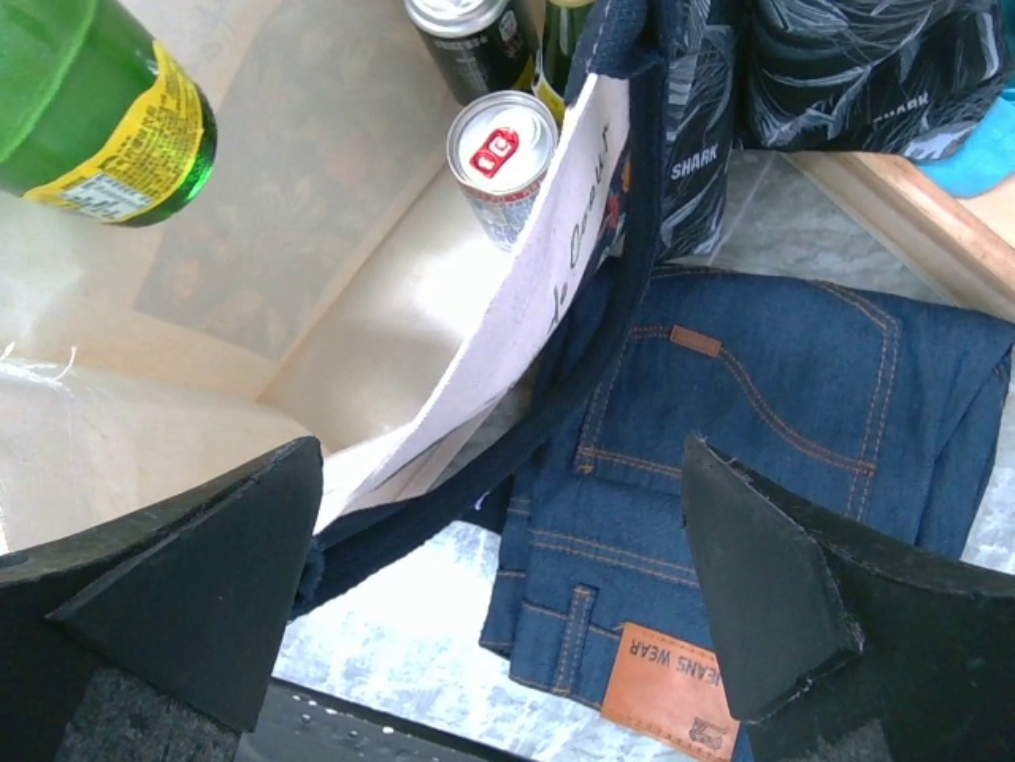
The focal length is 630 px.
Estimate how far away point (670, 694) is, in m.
0.327
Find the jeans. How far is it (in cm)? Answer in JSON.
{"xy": [861, 397], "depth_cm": 33.5}
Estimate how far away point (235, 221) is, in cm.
33.1
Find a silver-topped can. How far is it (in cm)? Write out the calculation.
Pixel: (501, 142)
Endpoints: (475, 210), (521, 93)
Apparent size = √((521 − 475)² + (210 − 93)²) = 126 px
Real size ≈ 5.7 cm
Depth = focal length × real size ÷ apparent size = 630 × 5.7 ÷ 126 = 28.5 cm
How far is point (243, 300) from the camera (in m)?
0.365
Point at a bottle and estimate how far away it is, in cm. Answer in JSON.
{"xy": [107, 126], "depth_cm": 18.2}
